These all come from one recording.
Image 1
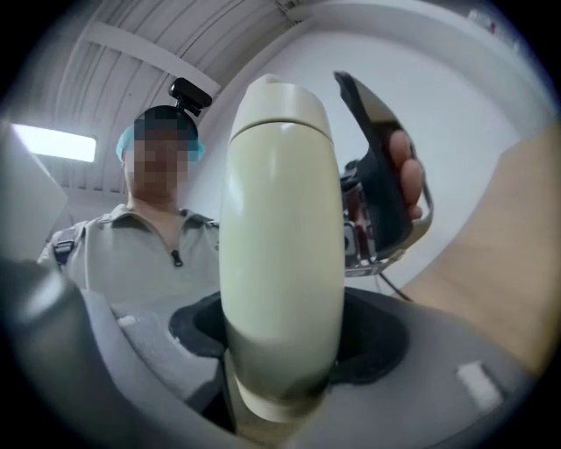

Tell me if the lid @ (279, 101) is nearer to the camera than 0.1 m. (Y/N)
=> Y
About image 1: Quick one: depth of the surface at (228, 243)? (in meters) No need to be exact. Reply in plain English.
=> The distance from the camera to the surface at (228, 243) is 0.06 m.
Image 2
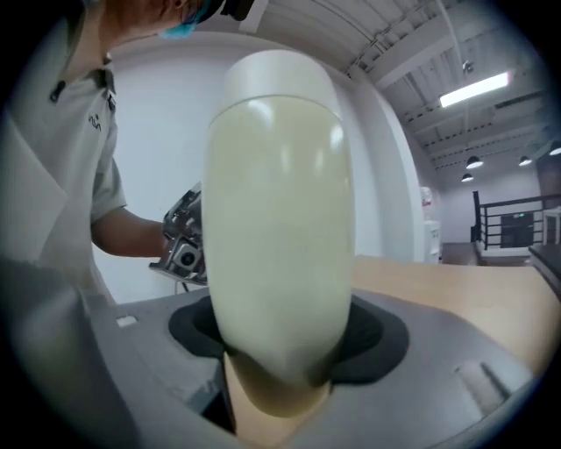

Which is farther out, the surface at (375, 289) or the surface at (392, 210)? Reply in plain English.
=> Of the surface at (375, 289) and the surface at (392, 210), the one with the larger depth is the surface at (392, 210).
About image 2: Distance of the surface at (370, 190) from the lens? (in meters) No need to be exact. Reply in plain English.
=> From the lens, the surface at (370, 190) is about 0.96 m away.
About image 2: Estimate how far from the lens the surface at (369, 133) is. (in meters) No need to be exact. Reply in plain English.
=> The surface at (369, 133) has a depth from the camera of 1.02 m.
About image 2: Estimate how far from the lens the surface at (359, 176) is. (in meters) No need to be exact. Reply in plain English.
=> The range from the camera to the surface at (359, 176) is 0.92 m.
